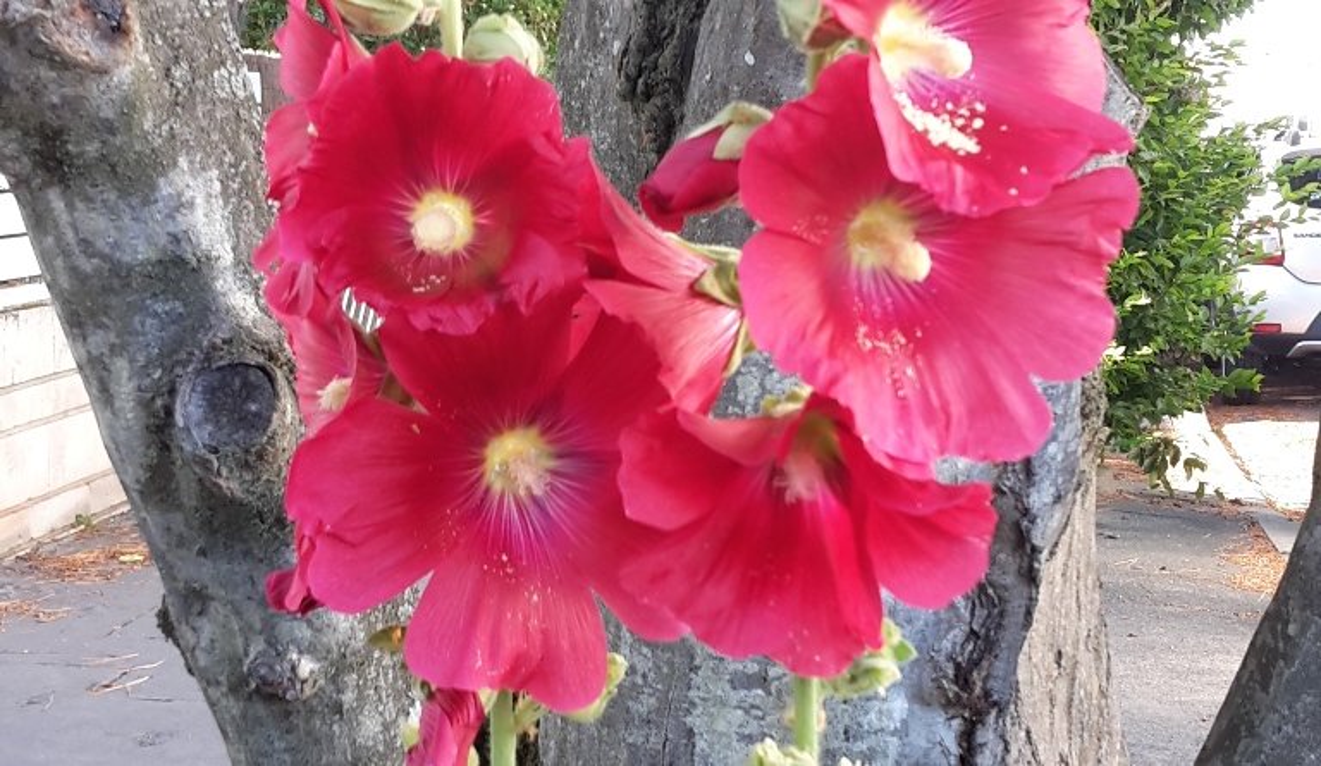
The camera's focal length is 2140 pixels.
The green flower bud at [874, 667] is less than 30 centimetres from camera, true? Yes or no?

No.

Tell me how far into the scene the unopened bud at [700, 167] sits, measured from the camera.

53.6 centimetres.

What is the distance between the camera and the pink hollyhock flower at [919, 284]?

53.1 centimetres.

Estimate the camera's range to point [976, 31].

55.4 centimetres.

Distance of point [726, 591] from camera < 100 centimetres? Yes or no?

Yes.

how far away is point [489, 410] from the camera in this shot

54.9 centimetres.

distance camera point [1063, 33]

54.9 centimetres.

